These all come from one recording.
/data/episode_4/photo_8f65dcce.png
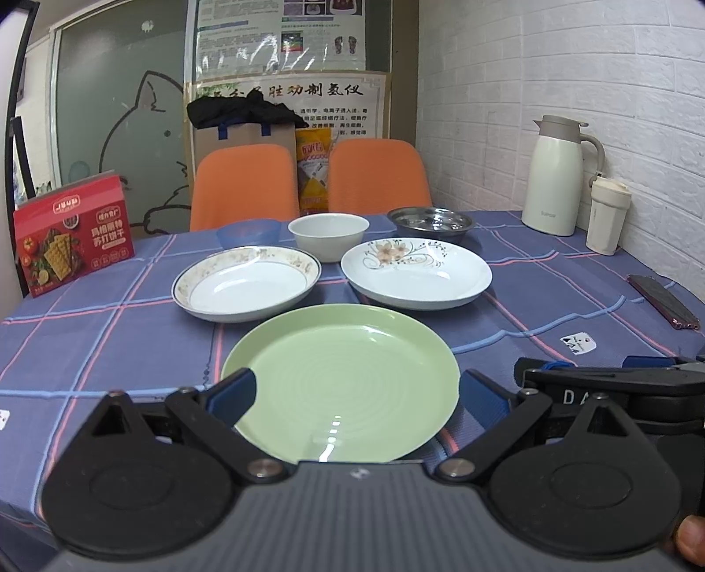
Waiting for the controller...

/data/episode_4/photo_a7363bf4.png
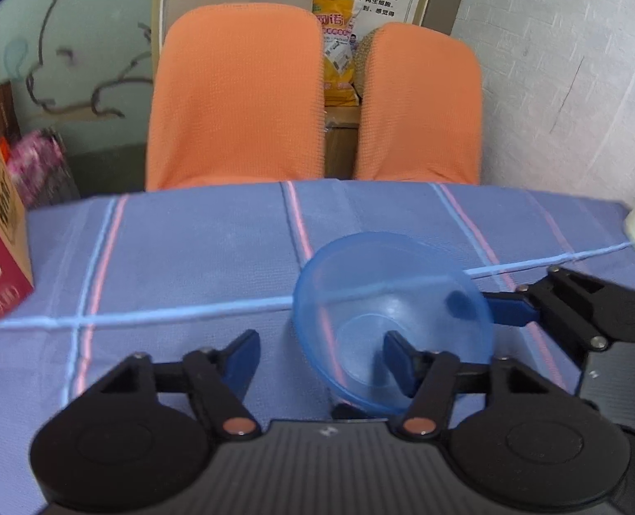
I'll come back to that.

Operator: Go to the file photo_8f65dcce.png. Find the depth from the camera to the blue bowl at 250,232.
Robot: 18.4 in.
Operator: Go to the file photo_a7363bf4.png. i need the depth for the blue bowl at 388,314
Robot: 5.9 in.
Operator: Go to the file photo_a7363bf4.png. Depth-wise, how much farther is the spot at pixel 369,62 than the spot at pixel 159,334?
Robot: 17.1 in.
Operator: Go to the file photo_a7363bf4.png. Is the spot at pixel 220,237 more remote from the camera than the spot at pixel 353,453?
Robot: Yep.
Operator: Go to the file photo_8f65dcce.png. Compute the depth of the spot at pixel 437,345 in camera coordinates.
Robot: 10.6 in.
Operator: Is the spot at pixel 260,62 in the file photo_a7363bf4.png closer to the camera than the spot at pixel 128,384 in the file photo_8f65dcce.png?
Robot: Nope.
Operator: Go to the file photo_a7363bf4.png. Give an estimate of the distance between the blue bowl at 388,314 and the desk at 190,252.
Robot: 5.2 in.
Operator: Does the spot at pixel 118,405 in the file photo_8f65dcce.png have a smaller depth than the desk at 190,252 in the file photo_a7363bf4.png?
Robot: Yep.
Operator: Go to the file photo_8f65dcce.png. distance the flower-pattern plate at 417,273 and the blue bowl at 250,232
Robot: 10.0 in.
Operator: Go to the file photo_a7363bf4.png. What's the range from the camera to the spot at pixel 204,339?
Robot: 6.1 in.
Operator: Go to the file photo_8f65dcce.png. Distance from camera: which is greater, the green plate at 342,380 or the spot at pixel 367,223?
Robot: The spot at pixel 367,223.
